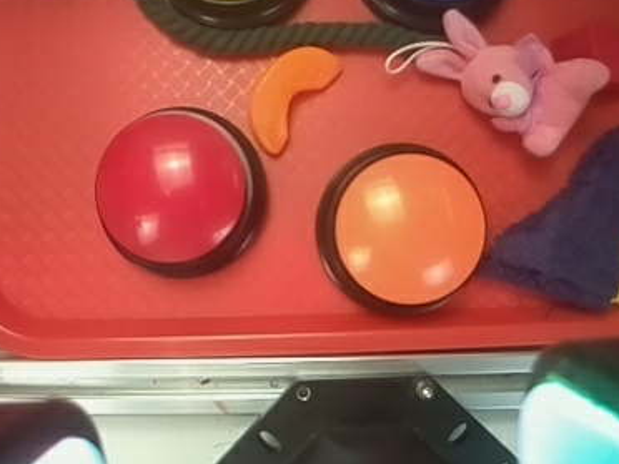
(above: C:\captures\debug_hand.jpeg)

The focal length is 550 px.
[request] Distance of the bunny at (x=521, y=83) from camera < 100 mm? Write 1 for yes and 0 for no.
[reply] 0
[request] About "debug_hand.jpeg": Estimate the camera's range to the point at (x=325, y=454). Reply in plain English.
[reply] It's about 244 mm away.
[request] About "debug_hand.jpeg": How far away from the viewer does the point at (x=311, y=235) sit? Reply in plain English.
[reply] Depth: 289 mm.
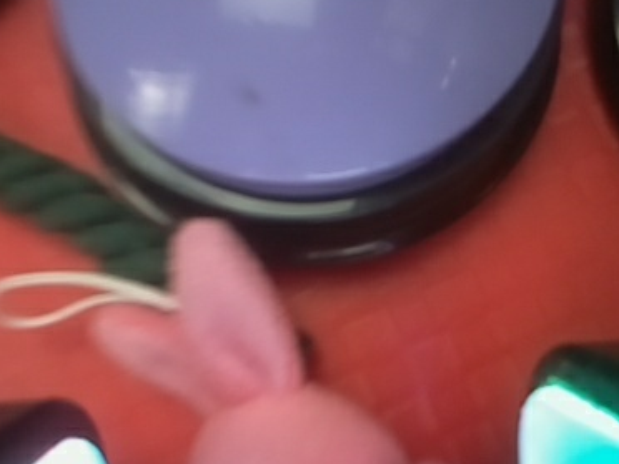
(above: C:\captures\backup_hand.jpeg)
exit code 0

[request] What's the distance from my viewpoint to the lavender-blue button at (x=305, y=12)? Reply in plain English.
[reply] Approximately 68 mm.
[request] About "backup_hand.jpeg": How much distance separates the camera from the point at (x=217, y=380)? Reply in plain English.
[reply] 76 mm, roughly.
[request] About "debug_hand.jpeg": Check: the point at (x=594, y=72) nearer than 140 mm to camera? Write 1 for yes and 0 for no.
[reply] 0
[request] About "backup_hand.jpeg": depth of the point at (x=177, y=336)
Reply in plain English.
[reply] 82 mm or so.
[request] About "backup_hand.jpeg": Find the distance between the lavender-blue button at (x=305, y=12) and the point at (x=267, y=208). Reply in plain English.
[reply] roughly 26 mm
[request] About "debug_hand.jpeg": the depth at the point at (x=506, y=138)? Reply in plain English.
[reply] Looks like 289 mm.
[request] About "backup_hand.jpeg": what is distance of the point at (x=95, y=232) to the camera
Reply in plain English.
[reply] About 93 mm.
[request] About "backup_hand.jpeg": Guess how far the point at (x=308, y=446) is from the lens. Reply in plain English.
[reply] Approximately 68 mm.
